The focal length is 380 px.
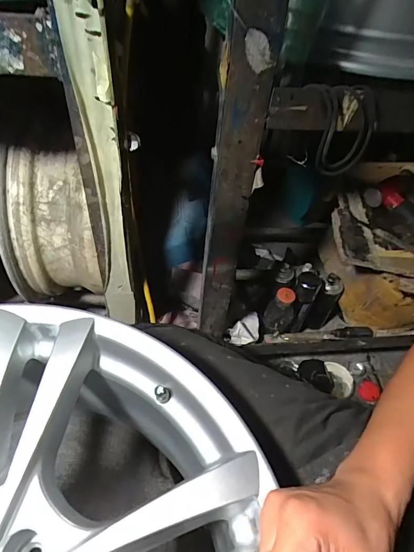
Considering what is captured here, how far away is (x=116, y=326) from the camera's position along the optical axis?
0.426 m

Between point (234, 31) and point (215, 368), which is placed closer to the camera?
point (234, 31)

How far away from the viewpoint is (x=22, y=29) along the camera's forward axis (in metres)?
0.314

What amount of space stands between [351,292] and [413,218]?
227mm

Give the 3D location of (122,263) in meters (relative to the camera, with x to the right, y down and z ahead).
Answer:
(-0.118, -0.017, 0.529)

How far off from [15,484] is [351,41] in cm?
58.3

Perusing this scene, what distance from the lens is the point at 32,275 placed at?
63.1cm

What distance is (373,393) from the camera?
35.10 inches

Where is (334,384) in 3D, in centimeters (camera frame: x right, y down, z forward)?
(30.6, 25.8, 90.8)

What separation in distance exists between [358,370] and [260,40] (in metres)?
0.815

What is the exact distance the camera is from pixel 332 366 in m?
0.934

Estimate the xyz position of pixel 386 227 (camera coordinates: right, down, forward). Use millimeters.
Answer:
(350, -95, 740)

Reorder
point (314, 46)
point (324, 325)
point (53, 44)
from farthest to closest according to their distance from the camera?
1. point (324, 325)
2. point (314, 46)
3. point (53, 44)

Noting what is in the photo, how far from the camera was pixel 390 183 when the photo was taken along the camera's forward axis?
0.758 meters

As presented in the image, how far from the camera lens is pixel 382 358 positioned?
957 millimetres

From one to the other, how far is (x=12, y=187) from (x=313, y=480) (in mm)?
554

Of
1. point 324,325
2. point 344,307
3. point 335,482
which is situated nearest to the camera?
point 335,482

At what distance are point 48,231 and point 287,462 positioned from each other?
1.553ft

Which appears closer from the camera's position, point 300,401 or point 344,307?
point 300,401

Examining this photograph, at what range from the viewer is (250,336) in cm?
78.1

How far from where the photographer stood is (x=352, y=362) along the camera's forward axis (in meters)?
0.955

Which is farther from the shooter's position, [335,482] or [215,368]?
[215,368]

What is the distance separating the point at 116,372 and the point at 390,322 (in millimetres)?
658
